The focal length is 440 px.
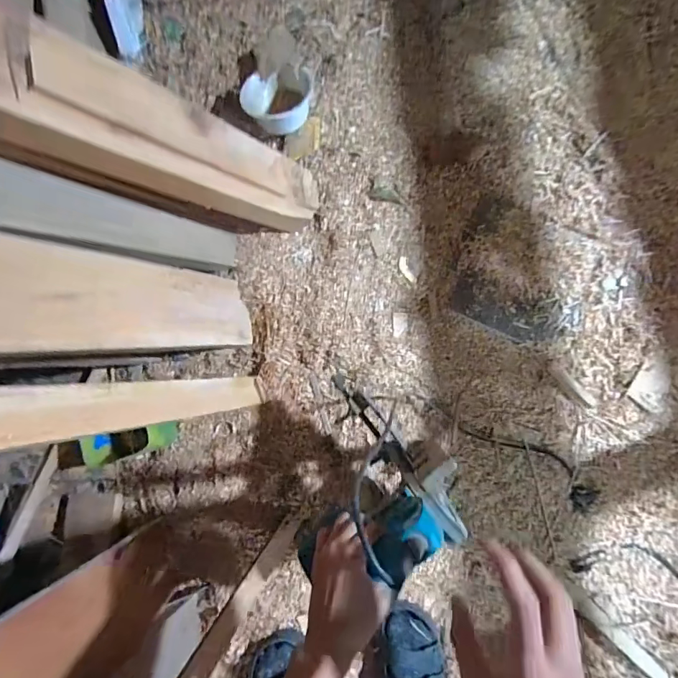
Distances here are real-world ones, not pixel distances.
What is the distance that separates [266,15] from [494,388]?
868 millimetres

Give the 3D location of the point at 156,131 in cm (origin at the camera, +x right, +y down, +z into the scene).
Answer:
(-22.4, -25.5, 54.2)

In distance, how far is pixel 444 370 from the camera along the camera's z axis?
0.82 m

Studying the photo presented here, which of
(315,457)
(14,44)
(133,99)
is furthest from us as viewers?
(315,457)

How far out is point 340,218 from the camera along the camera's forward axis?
2.694 feet

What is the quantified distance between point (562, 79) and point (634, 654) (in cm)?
106.9

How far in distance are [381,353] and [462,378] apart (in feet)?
0.54

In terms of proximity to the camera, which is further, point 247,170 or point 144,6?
point 144,6

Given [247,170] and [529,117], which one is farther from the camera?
[529,117]

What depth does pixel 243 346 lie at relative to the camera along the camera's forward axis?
2.630 ft

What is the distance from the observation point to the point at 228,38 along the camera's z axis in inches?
35.18

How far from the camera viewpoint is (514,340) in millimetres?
818

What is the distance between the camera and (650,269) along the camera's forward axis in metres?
0.81

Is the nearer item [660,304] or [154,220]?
[154,220]

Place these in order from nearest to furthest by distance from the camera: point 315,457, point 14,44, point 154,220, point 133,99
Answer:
point 14,44 < point 133,99 < point 154,220 < point 315,457

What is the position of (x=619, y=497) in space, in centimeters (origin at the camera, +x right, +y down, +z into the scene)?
(50.4, 28.4, 79.2)

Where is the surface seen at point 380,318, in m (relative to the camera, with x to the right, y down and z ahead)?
(0.076, -0.038, 0.817)

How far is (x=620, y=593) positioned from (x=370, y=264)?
73.6 cm

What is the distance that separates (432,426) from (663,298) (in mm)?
486

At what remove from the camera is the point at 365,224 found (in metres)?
0.83

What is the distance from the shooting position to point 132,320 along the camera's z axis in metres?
0.58

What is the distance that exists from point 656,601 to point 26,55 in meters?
1.18

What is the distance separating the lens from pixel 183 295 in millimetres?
655
